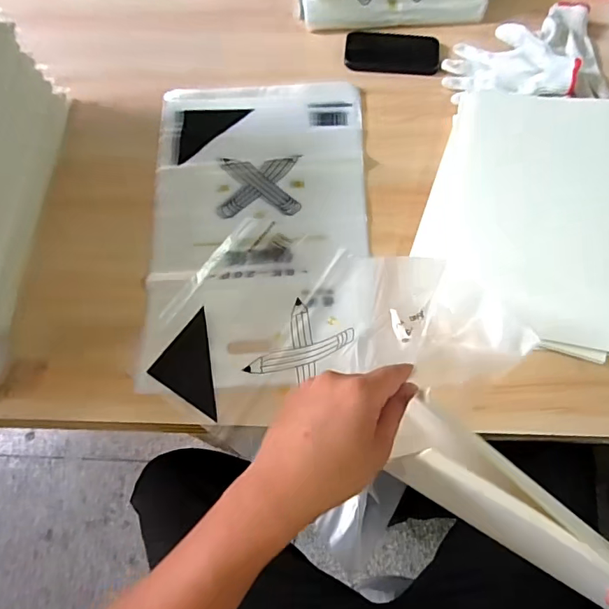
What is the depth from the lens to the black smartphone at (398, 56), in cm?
74.8
